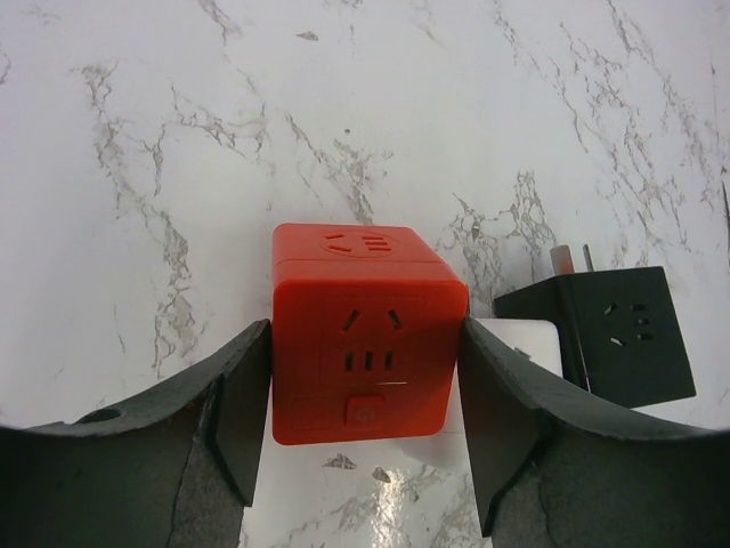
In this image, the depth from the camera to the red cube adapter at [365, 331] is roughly 13.1 cm.
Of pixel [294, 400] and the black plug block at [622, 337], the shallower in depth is pixel [294, 400].
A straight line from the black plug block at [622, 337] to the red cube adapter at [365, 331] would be 12.0 cm long.
